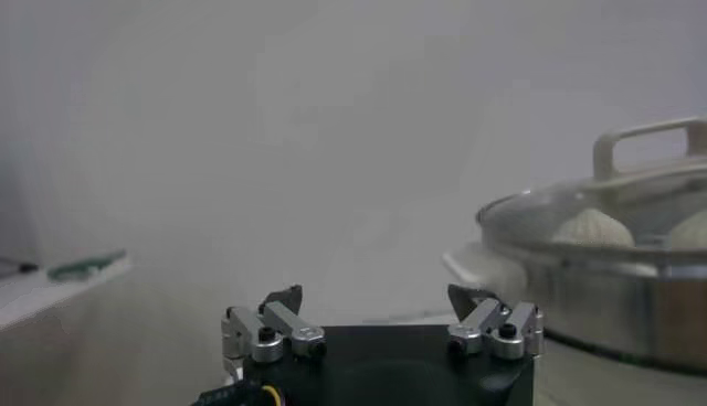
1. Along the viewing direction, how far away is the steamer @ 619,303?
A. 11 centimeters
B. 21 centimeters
B.
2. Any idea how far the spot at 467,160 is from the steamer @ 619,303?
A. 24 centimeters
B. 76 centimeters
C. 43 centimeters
C.
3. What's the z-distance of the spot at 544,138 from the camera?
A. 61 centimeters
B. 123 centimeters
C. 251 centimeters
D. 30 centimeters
A.
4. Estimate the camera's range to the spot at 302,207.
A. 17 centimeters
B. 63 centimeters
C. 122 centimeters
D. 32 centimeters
B.
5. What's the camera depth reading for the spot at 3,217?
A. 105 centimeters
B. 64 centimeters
B.
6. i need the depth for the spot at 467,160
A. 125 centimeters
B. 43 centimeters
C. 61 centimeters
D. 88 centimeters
C.
